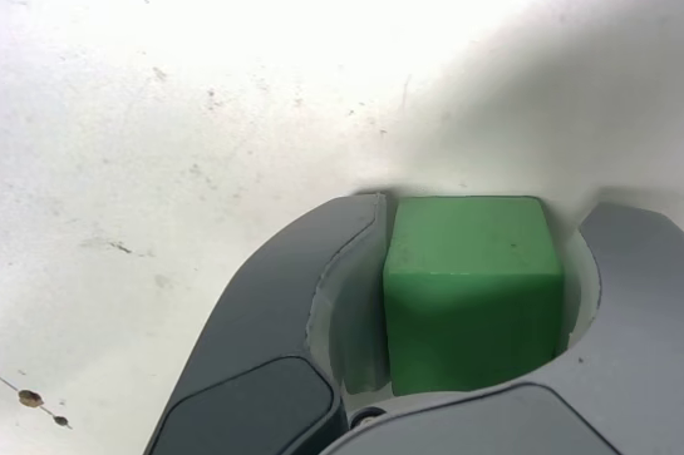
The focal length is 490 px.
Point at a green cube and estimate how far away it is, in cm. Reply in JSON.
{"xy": [472, 265], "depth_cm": 11.0}
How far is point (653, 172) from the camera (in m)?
0.132
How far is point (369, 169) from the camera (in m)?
0.141
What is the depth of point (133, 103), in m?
0.138
